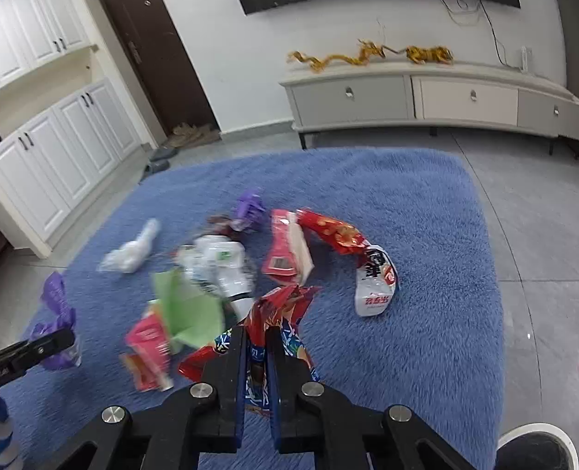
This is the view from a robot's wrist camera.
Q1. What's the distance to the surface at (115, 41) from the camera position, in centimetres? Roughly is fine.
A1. Estimated at 186 cm.

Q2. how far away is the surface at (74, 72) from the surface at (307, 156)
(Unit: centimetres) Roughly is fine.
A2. Roughly 285 cm in a straight line.

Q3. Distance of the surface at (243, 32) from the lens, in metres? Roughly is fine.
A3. Roughly 1.34 m from the viewpoint.

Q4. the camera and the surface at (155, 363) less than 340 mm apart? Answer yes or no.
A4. yes

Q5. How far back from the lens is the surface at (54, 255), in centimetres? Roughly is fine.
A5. The camera is 154 cm from the surface at (54, 255).

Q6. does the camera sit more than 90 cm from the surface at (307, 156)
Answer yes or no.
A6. no

